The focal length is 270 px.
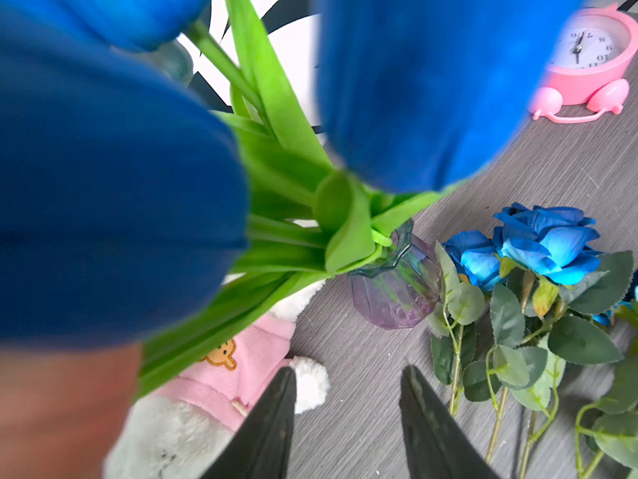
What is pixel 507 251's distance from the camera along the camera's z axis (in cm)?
19.7

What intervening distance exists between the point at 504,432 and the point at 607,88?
1.166ft

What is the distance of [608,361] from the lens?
154 mm

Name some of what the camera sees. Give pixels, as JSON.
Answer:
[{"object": "purple glass vase", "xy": [396, 290]}]

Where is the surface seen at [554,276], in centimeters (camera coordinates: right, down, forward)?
(17.3, 2.6, 18.2)

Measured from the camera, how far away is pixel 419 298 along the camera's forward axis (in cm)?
23.4

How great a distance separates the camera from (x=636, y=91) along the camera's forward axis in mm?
270

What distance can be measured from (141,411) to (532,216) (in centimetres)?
36.0

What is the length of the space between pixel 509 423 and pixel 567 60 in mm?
381

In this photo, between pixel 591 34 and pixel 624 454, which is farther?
pixel 591 34

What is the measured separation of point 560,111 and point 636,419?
30.5 centimetres

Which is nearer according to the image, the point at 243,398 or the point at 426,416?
the point at 426,416

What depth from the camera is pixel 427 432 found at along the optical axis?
0.072 m

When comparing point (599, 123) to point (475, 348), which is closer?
point (475, 348)

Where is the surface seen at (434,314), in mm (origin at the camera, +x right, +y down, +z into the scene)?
(118, 71, 263)

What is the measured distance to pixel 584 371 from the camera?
8.29 inches

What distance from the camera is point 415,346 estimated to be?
0.891 ft

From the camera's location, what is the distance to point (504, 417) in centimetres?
22.3
